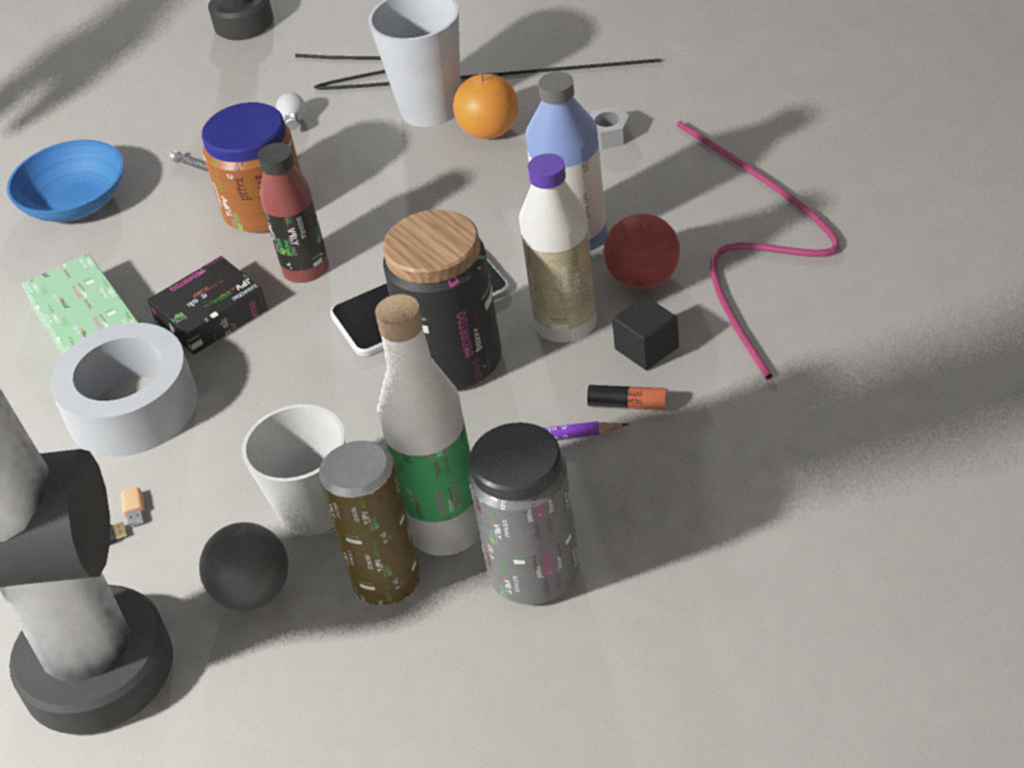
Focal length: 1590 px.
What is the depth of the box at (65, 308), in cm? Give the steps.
Actual size ≈ 7.0 cm
Edge pixels: (40, 320), (112, 287)
Size in pixels = sqrt((112 - 40)^2 + (320 - 287)^2) = 79 px
Depth = focal length * actual size / size in pixels = 1590 * 7.0 / 79 = 140.9 cm
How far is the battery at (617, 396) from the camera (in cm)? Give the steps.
Actual size ≈ 6.6 cm
Edge pixels: (586, 395), (667, 399)
Size in pixels = sqrt((667 - 586)^2 + (399 - 395)^2) = 81 px
Depth = focal length * actual size / size in pixels = 1590 * 6.6 / 81 = 129.6 cm
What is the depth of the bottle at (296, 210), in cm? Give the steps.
Actual size ≈ 4.4 cm
Edge pixels: (267, 219), (314, 206)
Size in pixels = sqrt((314 - 267)^2 + (219 - 206)^2) = 49 px
Depth = focal length * actual size / size in pixels = 1590 * 4.4 / 49 = 142.8 cm
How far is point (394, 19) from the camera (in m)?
1.606
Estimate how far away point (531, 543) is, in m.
1.125
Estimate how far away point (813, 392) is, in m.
1.301
